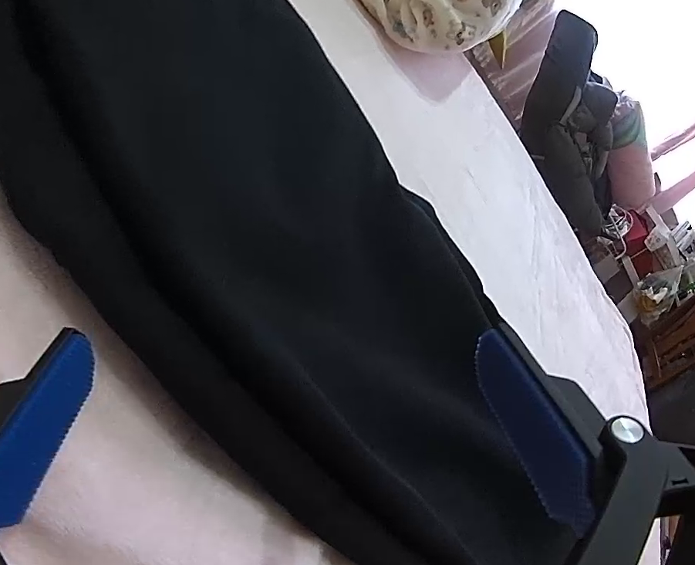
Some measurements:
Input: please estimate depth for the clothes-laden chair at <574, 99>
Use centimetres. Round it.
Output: The depth is 143 centimetres.
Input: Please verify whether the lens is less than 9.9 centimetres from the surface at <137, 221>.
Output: no
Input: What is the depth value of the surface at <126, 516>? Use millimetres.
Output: Close to 109 millimetres.
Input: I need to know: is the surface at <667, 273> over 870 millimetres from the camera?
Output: yes
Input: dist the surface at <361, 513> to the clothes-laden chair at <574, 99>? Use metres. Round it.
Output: That's roughly 1.65 metres.
